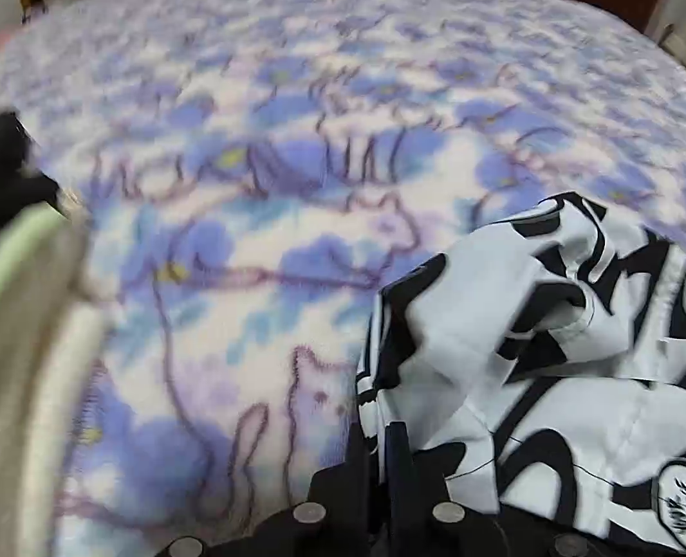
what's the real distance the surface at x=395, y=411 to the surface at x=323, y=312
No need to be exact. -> ~62 millimeters
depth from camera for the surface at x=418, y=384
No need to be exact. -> ~117 millimeters
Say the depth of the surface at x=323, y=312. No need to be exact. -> ~168 millimeters
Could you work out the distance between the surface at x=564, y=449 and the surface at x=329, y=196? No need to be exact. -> ~163 millimeters
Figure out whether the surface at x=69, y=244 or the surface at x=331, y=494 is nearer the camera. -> The surface at x=331, y=494
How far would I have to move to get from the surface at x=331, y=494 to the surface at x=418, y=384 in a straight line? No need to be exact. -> ~48 millimeters
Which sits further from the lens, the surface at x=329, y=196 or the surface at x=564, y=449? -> The surface at x=329, y=196
